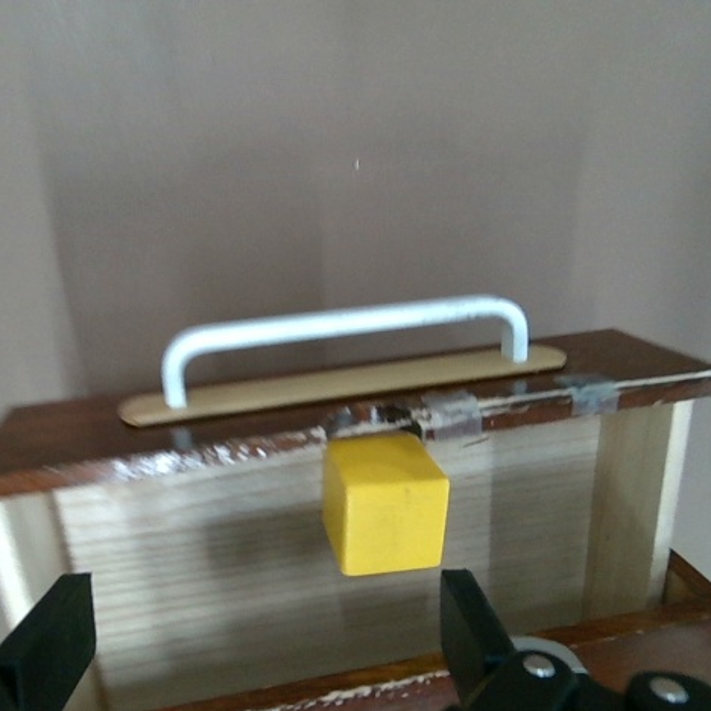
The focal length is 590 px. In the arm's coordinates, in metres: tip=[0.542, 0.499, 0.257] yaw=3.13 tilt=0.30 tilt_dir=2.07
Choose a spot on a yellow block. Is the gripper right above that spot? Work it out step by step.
Yellow block: pixel (385, 486)
Going straight down, the gripper lands at: (249, 458)
Offset right in the picture ≈ 0.060 m
Offset up in the picture ≈ -0.028 m
Picture right, in the arm's axes = (cos(yaw), sin(yaw)) = (cos(3.13), sin(3.13)) = (-1.000, 0.012)
Picture up, in the arm's axes = (-sin(yaw), cos(yaw)) = (-0.012, -1.000)
Move = offset right · picture right + offset up · picture up = 0.060 · (-1.000, 0.012) + (-0.028) · (-0.012, -1.000) = (-0.060, 0.029) m
Target = tip + move = (0.542, 0.499) + (-0.060, 0.029) = (0.482, 0.528) m
Distance to move = √((-0.060)² + 0.029²) = 0.067 m
Lined up (within 0.02 m)? 0.067 ≥ 0.02, so no
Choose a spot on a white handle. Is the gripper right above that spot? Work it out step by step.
White handle: pixel (318, 325)
Going straight down, the gripper lands at: (249, 458)
Offset right in the picture ≈ 0.035 m
Offset up in the picture ≈ 0.039 m
Picture right, in the arm's axes = (cos(yaw), sin(yaw)) = (cos(3.13), sin(3.13)) = (-1.000, 0.012)
Picture up, in the arm's axes = (-sin(yaw), cos(yaw)) = (-0.012, -1.000)
Move = offset right · picture right + offset up · picture up = 0.035 · (-1.000, 0.012) + 0.039 · (-0.012, -1.000) = (-0.035, -0.039) m
Target = tip + move = (0.542, 0.499) + (-0.035, -0.039) = (0.507, 0.460) m
Distance to move = √((-0.035)² + (-0.039)²) = 0.052 m
Lined up (within 0.02 m)? 0.052 ≥ 0.02, so no
